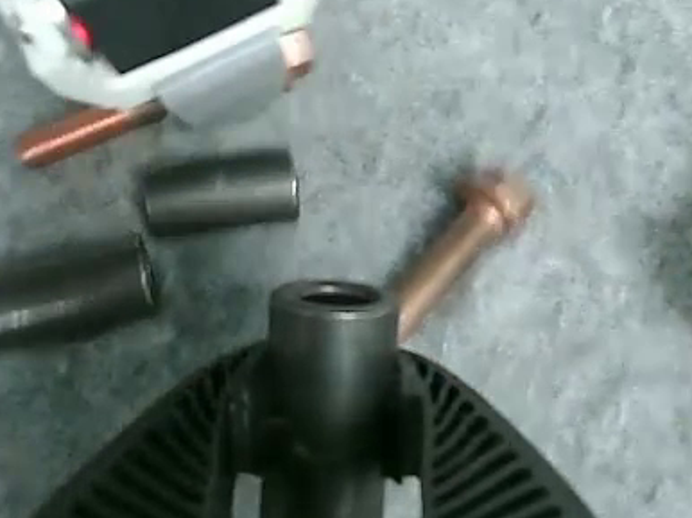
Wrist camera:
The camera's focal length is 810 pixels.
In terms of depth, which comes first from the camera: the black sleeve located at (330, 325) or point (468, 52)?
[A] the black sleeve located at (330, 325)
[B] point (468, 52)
A
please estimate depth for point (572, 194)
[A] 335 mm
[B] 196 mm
B
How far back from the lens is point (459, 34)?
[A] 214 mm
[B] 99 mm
A
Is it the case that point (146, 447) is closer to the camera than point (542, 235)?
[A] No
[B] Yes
B
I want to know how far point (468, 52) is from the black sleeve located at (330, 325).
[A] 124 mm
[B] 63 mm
A
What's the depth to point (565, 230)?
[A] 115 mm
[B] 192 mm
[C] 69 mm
B
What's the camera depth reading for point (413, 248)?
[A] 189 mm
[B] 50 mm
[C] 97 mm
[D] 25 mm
A
